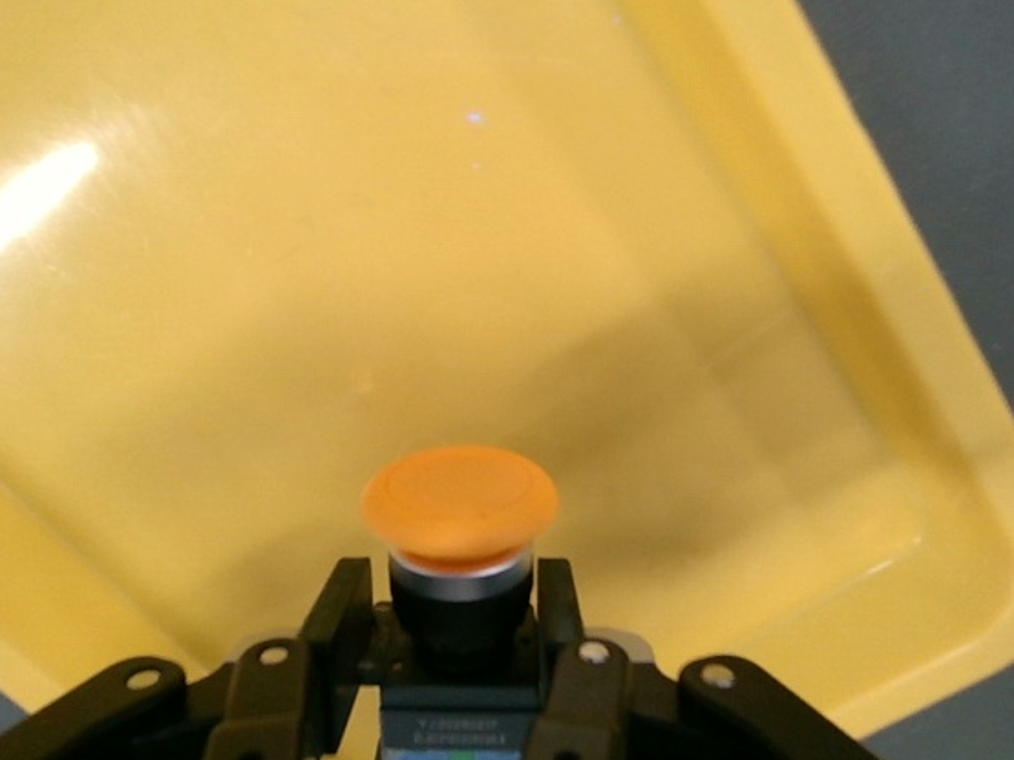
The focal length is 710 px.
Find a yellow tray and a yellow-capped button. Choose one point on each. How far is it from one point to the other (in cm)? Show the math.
Yellow tray: at (278, 205), depth ≈ 17.8 cm
Yellow-capped button: at (461, 510), depth ≈ 13.3 cm
Difference in the image plane ≈ 8.2 cm
Depth difference = 17.8 − 13.3 = 4.5 cm
Distance = √(difference in the image plane² + depth difference²) = √(8.2² + 4.5²) = 9.4 cm
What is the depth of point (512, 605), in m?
0.134
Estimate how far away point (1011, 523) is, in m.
0.186
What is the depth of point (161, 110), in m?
0.170
